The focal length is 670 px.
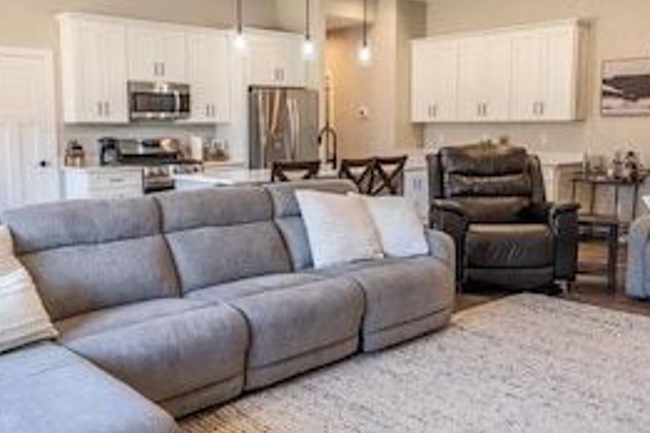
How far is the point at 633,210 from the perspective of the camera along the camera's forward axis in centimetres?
711

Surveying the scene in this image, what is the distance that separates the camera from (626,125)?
7.03 metres

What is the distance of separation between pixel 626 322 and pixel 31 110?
17.3 feet

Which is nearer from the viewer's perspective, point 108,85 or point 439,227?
point 439,227

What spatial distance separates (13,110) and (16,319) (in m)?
4.27

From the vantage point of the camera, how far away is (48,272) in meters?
2.94

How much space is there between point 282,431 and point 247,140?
515cm

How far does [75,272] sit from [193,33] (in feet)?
15.3

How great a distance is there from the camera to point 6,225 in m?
2.96

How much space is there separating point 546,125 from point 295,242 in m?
4.73

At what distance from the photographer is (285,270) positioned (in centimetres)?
382

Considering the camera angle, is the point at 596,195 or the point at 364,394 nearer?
the point at 364,394

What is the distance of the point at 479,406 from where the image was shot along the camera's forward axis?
3061mm

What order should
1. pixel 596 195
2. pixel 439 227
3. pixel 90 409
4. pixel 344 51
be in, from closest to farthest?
pixel 90 409
pixel 439 227
pixel 596 195
pixel 344 51

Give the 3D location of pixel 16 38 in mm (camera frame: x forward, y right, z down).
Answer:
(6036, -2841, -1640)

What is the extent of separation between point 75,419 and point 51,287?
3.94 ft

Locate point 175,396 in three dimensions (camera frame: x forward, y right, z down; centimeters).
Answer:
(276, -61, 73)

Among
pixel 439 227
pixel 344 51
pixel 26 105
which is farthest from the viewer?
pixel 344 51

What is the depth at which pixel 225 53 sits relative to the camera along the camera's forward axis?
7.36 metres

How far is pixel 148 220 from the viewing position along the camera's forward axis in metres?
3.42

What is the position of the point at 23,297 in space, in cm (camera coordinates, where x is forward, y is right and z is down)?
(252, -114, 30)

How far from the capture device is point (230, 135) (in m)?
7.62

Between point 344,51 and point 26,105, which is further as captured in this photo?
point 344,51
